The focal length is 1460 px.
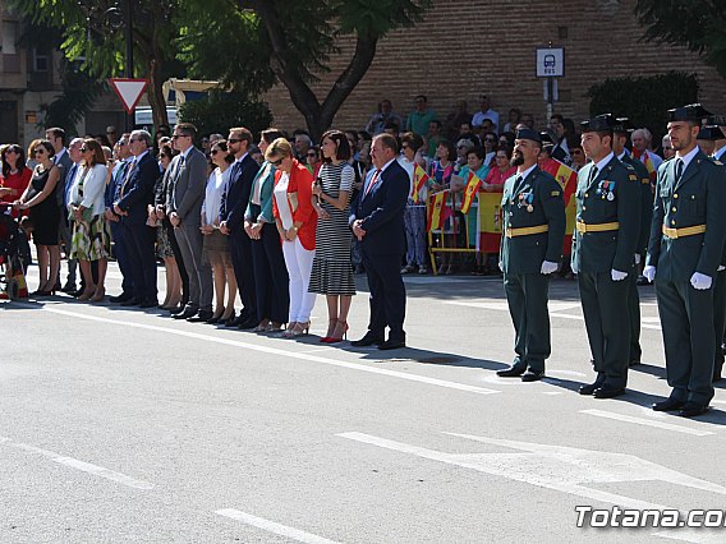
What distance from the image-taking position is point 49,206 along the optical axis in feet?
63.2

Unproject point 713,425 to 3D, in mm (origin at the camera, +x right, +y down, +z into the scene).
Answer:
(2373, 1042, 9905)

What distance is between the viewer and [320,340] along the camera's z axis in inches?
565

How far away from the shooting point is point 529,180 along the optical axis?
12.0 meters

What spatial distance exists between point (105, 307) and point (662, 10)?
1151 cm

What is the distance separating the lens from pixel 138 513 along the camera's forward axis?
7450 millimetres

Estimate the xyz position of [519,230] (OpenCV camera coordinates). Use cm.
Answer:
(128, -34, 1201)

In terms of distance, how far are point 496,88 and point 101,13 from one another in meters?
10.4

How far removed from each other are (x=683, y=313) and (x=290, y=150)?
5.31m

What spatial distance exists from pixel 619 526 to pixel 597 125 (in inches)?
182

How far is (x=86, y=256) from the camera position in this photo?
1838cm

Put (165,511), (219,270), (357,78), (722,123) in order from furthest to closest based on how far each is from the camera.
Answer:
1. (357,78)
2. (219,270)
3. (722,123)
4. (165,511)

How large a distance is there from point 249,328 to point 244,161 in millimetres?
1768

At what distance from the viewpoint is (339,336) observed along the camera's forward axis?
14.3 m

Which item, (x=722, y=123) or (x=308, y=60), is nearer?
(x=722, y=123)

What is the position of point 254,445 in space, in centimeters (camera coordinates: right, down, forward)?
(-68, 109, 920)

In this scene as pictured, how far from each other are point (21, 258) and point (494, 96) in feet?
52.4

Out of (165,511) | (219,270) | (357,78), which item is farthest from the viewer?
(357,78)

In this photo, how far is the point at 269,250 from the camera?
49.1 ft

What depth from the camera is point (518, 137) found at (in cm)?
1206

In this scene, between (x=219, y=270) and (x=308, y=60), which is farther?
(x=308, y=60)

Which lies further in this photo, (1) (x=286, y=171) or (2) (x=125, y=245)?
(2) (x=125, y=245)

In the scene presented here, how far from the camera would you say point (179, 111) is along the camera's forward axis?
32.7 metres
